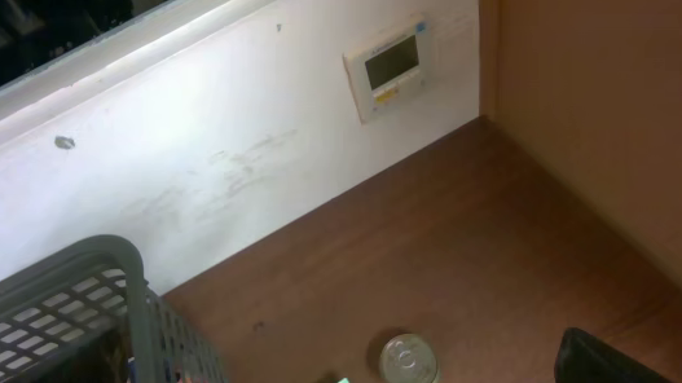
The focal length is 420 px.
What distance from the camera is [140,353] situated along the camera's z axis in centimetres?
35.7

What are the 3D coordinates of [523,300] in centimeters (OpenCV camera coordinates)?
(25.1, 15.0, 57.3)

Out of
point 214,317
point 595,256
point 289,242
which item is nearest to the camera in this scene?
point 595,256

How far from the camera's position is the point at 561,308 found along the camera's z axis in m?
0.555

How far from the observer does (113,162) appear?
1.677ft

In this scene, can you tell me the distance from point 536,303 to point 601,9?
0.367m

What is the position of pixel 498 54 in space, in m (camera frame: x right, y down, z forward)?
(0.241, -0.209, 0.638)

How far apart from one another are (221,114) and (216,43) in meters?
0.096

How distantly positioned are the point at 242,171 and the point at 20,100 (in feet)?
0.884

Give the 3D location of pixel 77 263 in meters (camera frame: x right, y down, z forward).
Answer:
(-0.281, 0.076, 0.446)

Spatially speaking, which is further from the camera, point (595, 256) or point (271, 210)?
point (271, 210)

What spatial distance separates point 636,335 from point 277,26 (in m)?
0.576

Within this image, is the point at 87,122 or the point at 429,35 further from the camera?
the point at 429,35

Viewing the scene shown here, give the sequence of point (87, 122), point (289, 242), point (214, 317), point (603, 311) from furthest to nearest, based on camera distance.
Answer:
point (289, 242), point (214, 317), point (603, 311), point (87, 122)

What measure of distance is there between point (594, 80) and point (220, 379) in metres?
0.608

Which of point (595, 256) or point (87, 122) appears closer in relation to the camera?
point (87, 122)

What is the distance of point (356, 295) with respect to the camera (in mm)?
636

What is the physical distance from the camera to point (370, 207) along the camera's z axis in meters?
0.721

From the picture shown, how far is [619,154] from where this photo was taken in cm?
51.7

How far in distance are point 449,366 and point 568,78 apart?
0.403 metres

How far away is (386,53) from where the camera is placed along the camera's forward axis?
57.1 cm

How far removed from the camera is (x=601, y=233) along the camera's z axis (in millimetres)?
599

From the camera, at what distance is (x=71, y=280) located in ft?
1.505
